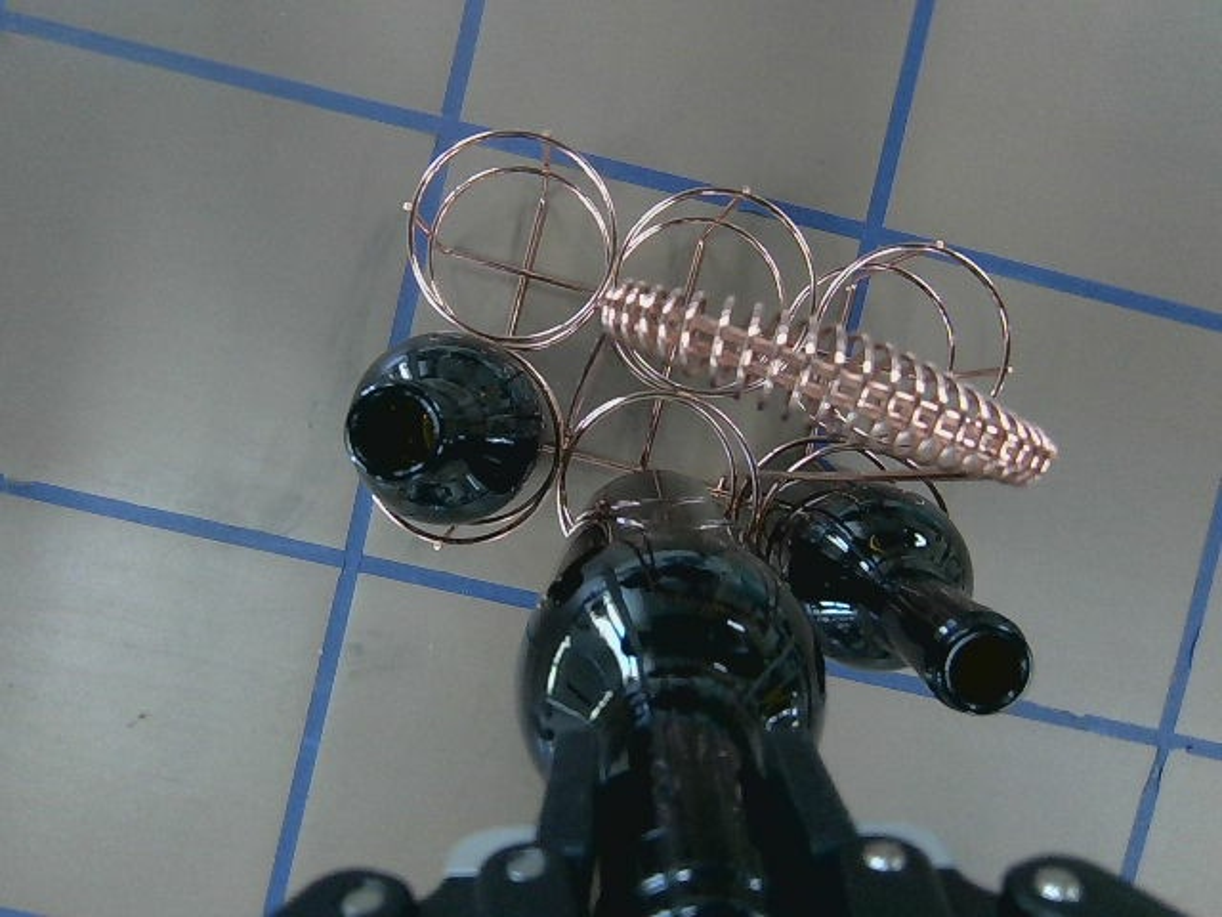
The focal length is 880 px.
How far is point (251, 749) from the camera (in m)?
0.487
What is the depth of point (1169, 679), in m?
0.504
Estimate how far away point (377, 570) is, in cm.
48.2
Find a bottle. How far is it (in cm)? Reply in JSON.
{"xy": [443, 428], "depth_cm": 22.8}
